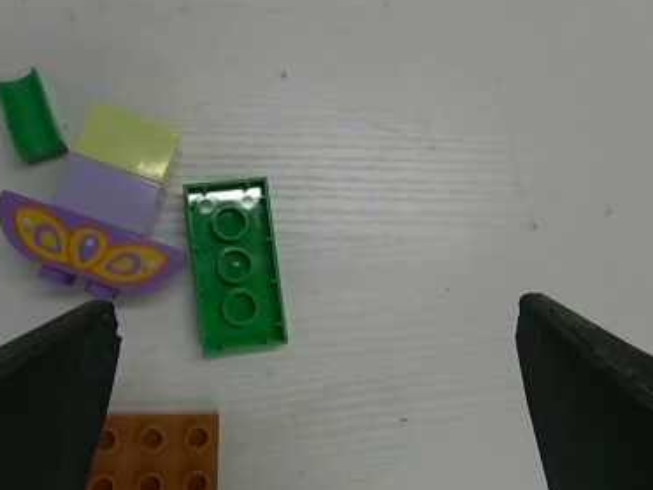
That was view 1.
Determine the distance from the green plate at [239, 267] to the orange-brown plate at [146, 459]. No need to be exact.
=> 76 mm
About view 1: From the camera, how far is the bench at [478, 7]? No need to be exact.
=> 304 mm
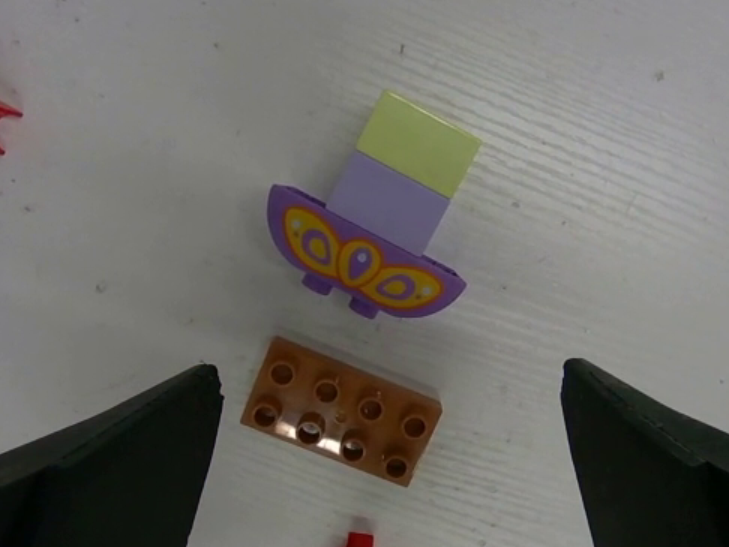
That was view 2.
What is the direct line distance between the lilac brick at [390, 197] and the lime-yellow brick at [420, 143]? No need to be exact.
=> 17 mm
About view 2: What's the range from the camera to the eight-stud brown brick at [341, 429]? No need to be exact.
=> 204 mm
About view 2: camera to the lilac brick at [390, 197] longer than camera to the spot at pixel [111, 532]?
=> yep
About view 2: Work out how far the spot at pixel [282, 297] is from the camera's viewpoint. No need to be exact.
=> 209 mm
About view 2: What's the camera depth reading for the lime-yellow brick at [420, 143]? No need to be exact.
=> 170 mm
